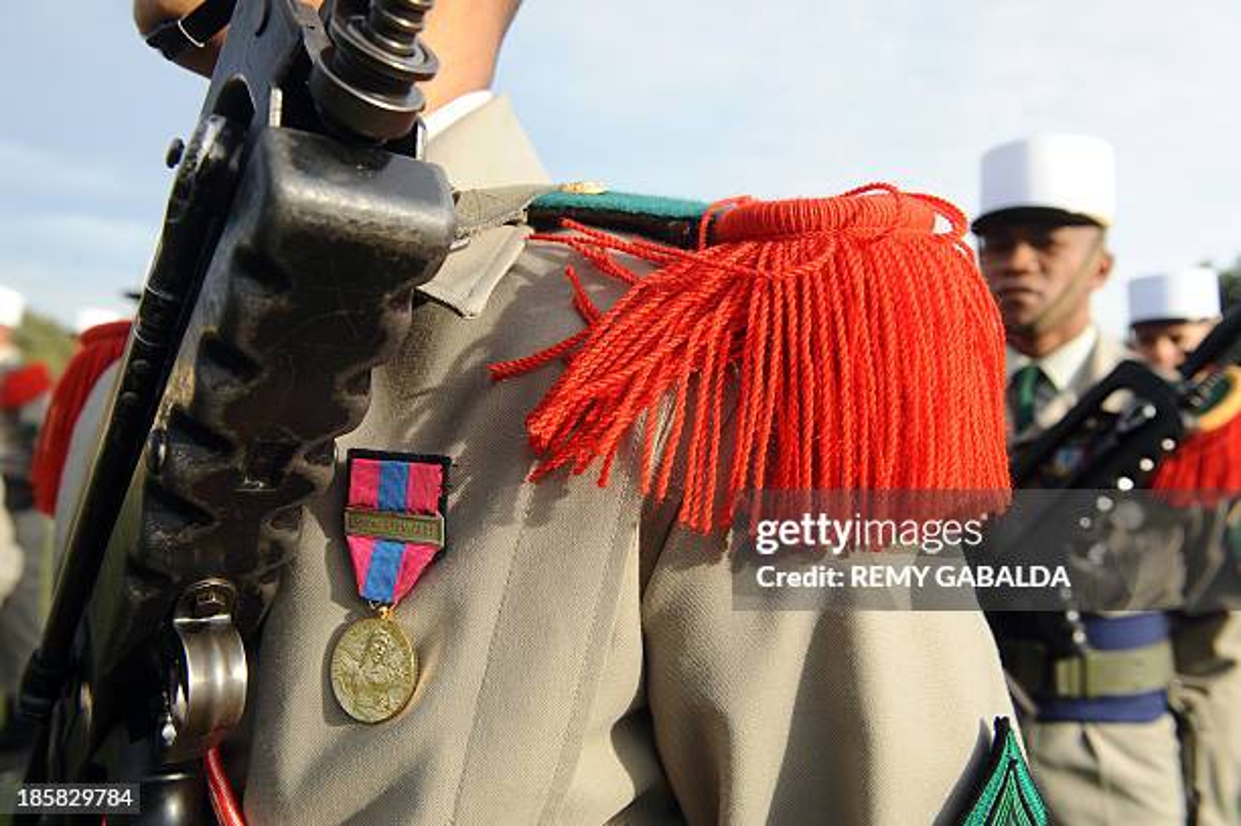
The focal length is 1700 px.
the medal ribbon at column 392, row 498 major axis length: 0.051 m
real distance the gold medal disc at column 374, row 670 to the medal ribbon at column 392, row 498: 0.061 m
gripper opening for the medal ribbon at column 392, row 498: 0.032 m
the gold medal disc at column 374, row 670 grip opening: 0.030 m
